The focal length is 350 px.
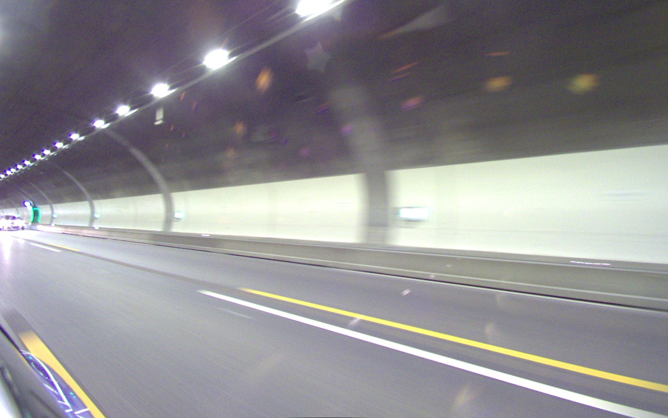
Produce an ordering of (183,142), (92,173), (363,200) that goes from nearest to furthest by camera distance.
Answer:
(363,200) → (183,142) → (92,173)

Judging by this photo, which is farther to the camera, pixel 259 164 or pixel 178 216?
pixel 178 216

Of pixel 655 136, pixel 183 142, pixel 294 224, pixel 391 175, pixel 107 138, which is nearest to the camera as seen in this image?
pixel 655 136

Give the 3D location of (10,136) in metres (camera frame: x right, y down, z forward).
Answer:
(-26.51, -5.77, 28.93)

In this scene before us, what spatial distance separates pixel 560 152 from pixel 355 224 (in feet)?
26.1

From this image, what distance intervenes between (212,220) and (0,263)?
1209cm

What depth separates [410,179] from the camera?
530 inches

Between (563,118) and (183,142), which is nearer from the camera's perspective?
(563,118)

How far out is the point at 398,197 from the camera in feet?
45.8

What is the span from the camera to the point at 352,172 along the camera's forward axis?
15109mm

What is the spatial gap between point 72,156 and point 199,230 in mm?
17578

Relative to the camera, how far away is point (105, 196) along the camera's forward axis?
36239 millimetres

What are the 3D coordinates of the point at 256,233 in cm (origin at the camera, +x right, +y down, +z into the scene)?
(-412, 143, 1989)

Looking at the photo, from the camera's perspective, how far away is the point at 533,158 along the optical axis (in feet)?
34.8

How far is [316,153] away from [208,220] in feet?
37.6

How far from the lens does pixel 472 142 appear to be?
1154cm

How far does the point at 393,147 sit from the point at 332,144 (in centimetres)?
290

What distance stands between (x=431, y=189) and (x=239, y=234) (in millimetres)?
12344

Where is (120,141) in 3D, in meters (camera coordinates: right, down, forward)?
(-14.87, -4.61, 24.80)

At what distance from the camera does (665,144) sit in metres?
8.69

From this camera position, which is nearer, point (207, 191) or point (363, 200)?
point (363, 200)

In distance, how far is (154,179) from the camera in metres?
27.1

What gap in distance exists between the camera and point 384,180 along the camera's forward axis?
1422 centimetres
